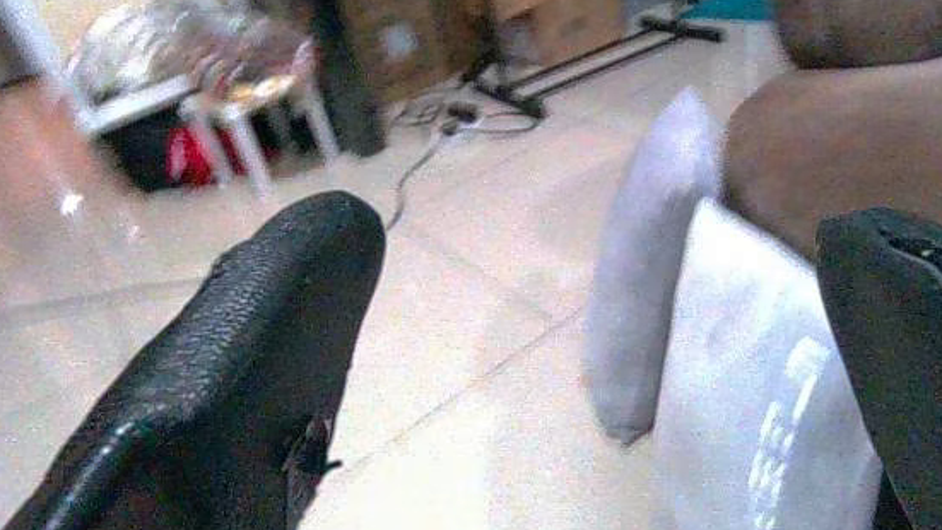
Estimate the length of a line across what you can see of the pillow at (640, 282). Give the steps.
True size ≈ 44.6 cm
Edges: (600, 423), (695, 93)
Size in pixels = √((695 - 600)² + (423 - 93)²) = 343 px
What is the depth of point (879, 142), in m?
0.630
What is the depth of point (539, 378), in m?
1.021
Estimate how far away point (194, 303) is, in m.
0.069
